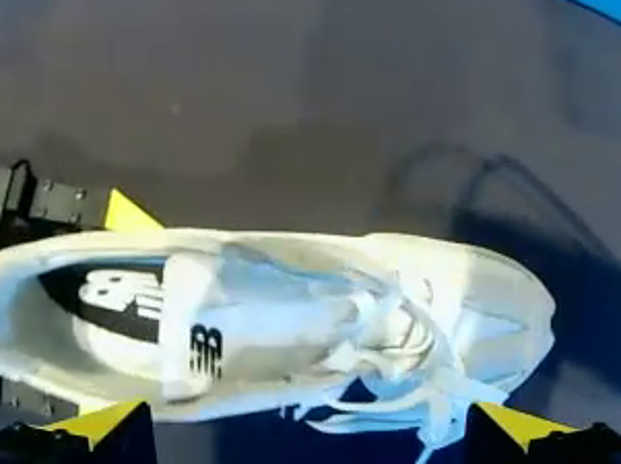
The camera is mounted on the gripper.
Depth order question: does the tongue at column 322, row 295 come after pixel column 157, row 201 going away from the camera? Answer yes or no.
no
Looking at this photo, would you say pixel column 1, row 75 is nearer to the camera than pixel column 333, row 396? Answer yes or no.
no
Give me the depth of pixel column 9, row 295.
about 14.4 centimeters
